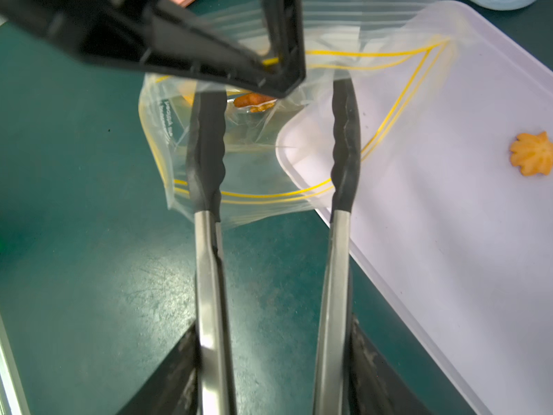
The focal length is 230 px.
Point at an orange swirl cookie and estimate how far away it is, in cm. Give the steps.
Location: (535, 156)
Endpoints: (535, 135), (536, 173)
Size in pixels = √((536 - 535)² + (173 - 135)²) = 38 px
True size ≈ 3.5 cm
Depth = focal length · true size / size in pixels = 230 · 3.5 / 38 = 21.2 cm
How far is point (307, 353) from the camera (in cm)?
22.4
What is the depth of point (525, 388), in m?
0.20
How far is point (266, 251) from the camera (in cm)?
24.7
